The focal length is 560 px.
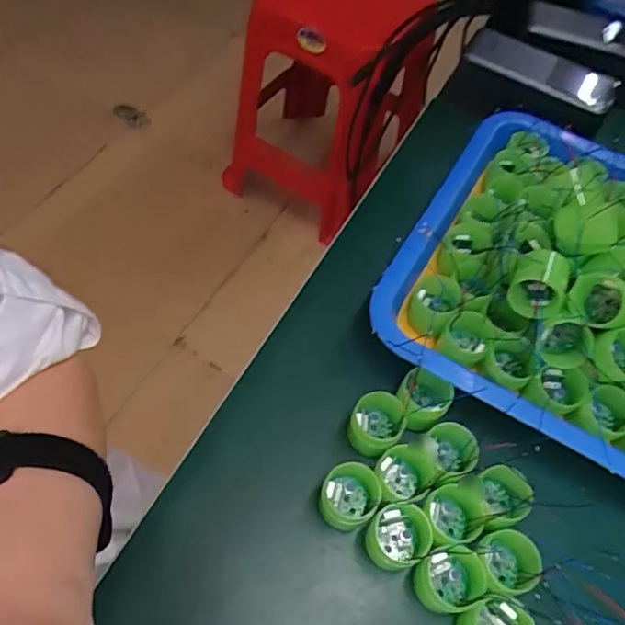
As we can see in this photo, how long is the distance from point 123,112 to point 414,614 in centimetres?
102.4

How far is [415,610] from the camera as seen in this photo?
0.939 ft

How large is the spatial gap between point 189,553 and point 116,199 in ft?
3.68

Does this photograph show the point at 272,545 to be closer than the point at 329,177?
Yes

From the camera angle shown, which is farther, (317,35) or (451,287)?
(317,35)

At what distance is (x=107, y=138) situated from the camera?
1106mm

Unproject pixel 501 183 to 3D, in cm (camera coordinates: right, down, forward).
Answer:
(14.0, -9.6, 41.4)

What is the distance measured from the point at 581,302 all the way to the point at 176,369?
0.79 metres

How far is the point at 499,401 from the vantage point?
32.1cm

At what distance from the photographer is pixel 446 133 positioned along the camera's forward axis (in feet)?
1.58

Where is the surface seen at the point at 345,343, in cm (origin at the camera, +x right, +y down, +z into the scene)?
(2.1, 2.0, 36.1)

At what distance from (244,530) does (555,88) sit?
0.40 metres

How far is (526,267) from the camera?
0.32m

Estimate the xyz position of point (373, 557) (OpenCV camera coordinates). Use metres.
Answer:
(0.033, 0.130, 0.297)

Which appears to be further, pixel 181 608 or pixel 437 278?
pixel 437 278

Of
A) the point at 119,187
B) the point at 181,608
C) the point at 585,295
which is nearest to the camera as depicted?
the point at 181,608

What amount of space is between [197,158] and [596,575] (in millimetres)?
951

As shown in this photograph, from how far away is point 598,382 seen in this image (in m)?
0.33

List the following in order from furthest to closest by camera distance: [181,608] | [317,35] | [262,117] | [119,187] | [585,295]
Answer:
[119,187], [262,117], [317,35], [585,295], [181,608]

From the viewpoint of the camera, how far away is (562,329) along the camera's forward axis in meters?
0.33

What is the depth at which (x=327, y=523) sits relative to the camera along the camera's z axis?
30.3 cm

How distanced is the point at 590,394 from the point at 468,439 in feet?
0.26

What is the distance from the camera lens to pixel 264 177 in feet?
3.27
